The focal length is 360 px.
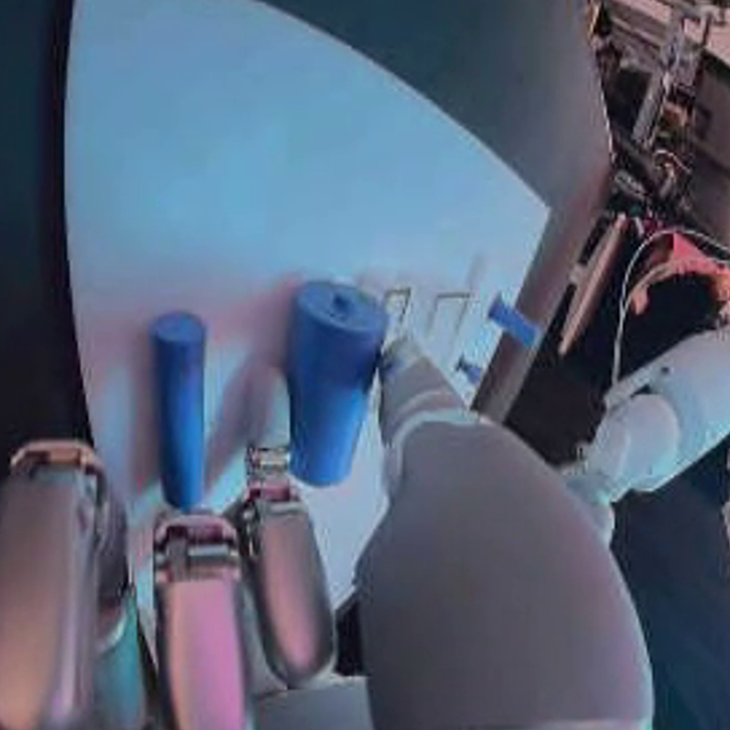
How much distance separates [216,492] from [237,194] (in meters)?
0.091

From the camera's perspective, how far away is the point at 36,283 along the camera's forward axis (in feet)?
0.212

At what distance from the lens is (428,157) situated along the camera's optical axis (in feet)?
0.509

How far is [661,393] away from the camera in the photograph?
377 mm

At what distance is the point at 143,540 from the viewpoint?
0.111m

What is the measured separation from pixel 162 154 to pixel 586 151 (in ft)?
1.577

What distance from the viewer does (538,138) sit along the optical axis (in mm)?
251

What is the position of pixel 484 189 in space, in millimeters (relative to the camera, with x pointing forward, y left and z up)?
(210, -72, 88)

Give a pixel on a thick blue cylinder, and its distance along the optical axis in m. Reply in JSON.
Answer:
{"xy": [331, 377], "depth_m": 0.125}

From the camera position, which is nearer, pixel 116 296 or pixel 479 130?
pixel 116 296

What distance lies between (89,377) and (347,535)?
0.231m

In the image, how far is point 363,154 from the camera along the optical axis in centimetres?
12.6

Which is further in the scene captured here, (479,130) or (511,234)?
(511,234)

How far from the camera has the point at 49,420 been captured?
7.6 cm

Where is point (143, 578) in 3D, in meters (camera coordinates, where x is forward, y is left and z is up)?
(0.115, 0.089, -0.064)

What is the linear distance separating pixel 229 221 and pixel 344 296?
0.047 meters

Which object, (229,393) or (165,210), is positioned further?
(229,393)

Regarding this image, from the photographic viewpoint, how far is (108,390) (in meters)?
0.085
